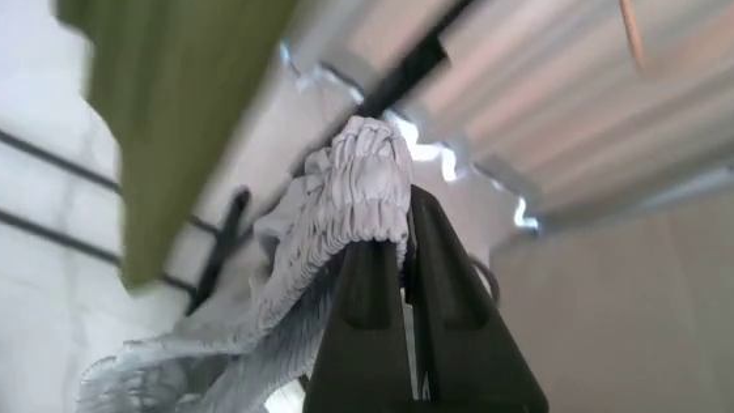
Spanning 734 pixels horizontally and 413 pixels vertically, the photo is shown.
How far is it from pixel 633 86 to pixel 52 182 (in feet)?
4.645

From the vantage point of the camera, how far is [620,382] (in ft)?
3.359

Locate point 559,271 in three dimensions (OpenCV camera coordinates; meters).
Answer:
(0.580, 0.196, 1.283)

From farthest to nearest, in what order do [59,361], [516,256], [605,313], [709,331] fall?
[516,256], [605,313], [709,331], [59,361]

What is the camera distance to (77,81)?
92.9cm

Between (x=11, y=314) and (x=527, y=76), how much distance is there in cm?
129.2

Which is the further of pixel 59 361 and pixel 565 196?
pixel 565 196

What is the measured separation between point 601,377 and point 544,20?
35.67 inches

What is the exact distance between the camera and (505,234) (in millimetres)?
1603

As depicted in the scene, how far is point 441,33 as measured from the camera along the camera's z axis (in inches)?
15.05

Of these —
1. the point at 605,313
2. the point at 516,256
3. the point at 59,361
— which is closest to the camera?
the point at 59,361

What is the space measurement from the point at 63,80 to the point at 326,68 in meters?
0.687

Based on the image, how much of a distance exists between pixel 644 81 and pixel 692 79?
0.345 feet

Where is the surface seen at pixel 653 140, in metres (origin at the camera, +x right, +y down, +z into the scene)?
(0.854, -0.197, 1.267)

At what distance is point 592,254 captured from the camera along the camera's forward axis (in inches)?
48.41

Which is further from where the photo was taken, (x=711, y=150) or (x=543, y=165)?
(x=543, y=165)

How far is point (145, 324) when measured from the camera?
0.831 m

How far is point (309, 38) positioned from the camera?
3.904 feet

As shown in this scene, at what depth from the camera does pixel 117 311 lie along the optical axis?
0.815 metres

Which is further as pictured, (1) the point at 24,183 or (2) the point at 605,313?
(2) the point at 605,313

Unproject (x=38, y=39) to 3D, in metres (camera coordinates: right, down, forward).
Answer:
(-0.721, -0.366, 0.909)

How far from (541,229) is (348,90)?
90.7 cm

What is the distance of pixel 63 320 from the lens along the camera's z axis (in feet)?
2.504
